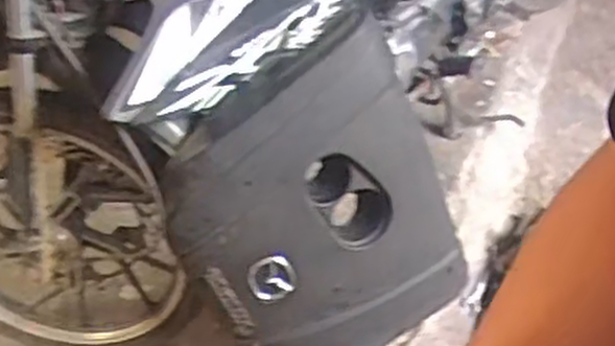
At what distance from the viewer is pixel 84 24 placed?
111.3 centimetres

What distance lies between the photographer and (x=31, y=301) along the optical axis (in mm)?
1441

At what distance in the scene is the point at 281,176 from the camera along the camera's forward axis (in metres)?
1.21

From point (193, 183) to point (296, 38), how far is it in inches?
10.87

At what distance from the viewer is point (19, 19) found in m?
1.05

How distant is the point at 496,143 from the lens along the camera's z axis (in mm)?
1780

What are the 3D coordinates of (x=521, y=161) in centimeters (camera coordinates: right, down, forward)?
(46.9, -2.5, 177.6)

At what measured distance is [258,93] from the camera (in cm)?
121.1

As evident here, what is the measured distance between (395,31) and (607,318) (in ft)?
3.48

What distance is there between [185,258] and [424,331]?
1.588ft

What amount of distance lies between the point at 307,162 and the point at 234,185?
115 millimetres

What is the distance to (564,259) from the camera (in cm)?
43.0

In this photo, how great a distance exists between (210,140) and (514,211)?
771mm

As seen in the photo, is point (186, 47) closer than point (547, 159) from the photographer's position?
Yes

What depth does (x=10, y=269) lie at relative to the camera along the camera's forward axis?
140.3cm

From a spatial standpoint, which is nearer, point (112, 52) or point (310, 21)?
point (112, 52)

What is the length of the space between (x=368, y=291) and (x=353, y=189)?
0.18 metres

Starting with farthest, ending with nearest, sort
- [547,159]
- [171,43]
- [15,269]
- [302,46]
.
[547,159] > [15,269] > [302,46] > [171,43]

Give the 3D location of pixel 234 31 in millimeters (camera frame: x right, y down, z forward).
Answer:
(-101, -196, 1155)

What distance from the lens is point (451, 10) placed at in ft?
4.96

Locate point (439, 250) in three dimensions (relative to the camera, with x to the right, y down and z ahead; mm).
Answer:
(232, 136, 1431)

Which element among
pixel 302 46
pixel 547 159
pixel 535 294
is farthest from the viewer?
pixel 547 159

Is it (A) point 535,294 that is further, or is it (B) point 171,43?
(B) point 171,43
